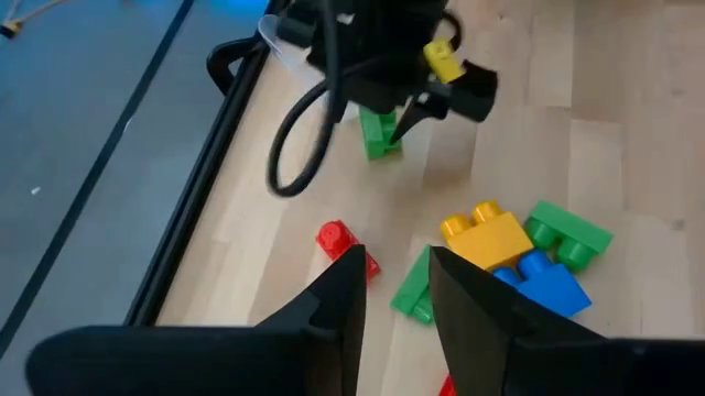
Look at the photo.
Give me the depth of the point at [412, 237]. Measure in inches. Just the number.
14.0
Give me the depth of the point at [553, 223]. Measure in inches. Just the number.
12.1
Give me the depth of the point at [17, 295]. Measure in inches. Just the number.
55.4
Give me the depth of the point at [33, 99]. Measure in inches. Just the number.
73.0
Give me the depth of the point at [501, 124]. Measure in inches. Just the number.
15.3
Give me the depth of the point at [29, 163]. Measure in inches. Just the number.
65.9
